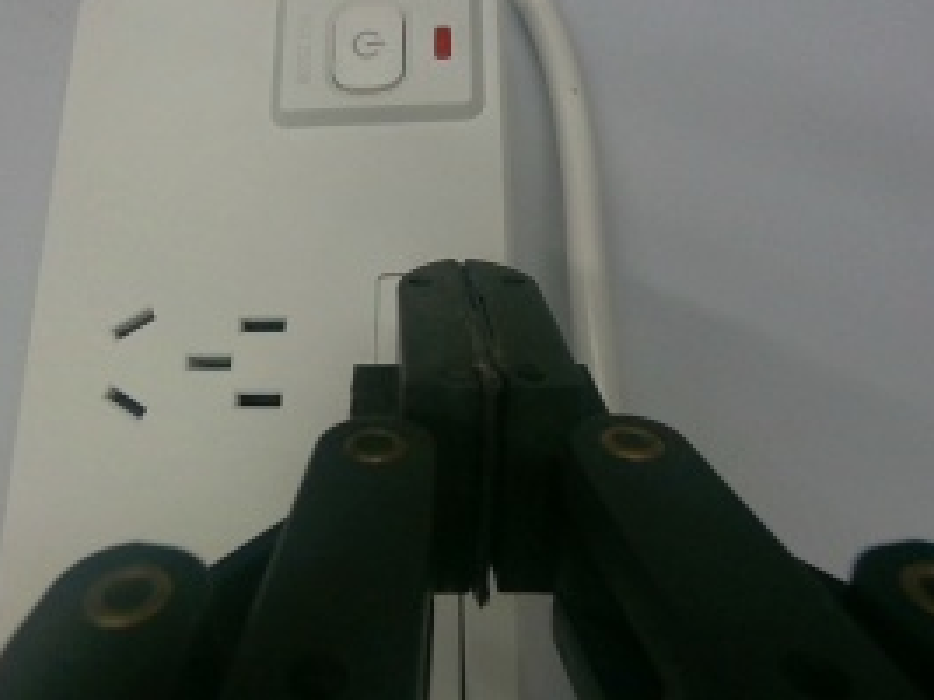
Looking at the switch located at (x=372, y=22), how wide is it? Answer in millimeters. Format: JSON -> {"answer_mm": 13}
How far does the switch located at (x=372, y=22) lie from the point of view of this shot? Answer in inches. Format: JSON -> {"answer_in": 5.5}
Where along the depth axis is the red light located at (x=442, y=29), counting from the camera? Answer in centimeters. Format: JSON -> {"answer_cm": 13.7}
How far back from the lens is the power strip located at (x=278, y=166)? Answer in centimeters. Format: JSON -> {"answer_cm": 13.7}
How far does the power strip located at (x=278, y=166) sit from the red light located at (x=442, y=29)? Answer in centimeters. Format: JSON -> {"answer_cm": 3.9}
